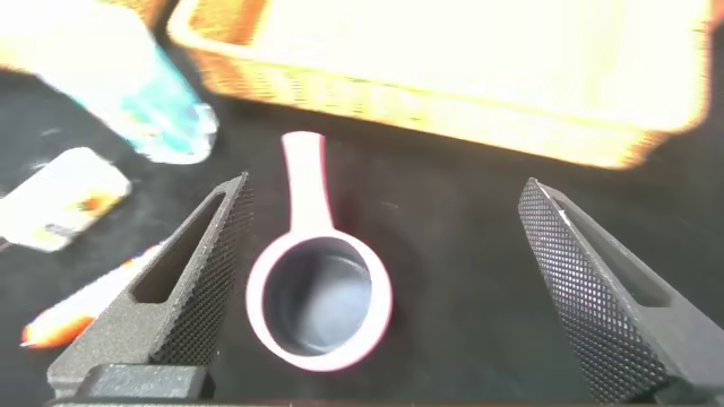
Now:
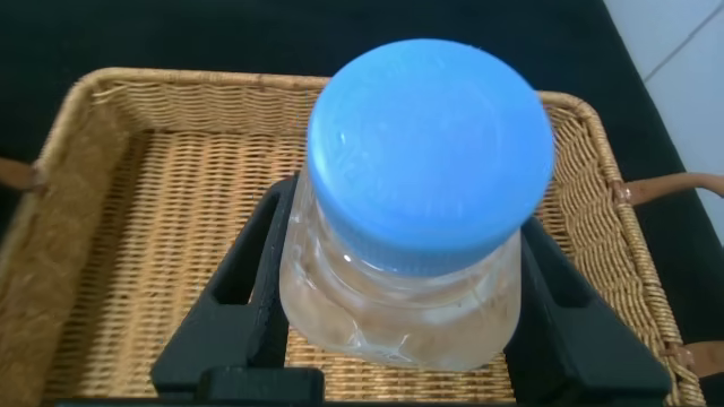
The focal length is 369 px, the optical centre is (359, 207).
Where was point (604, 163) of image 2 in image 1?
out of view
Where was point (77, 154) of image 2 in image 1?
out of view
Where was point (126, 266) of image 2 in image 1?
out of view
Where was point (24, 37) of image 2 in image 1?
out of view
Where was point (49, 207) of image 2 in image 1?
out of view
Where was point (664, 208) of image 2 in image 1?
out of view
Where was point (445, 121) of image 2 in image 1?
out of view
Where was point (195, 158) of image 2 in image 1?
out of view
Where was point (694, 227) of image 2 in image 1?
out of view
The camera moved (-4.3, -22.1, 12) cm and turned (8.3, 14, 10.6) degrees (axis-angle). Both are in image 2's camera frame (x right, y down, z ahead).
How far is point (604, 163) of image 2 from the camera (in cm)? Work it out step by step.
Match in image 1: out of view, so can't triangulate
Estimated depth ~ 26.7 cm
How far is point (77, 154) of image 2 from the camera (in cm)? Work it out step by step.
Match in image 1: out of view, so can't triangulate
Estimated depth ~ 26.3 cm
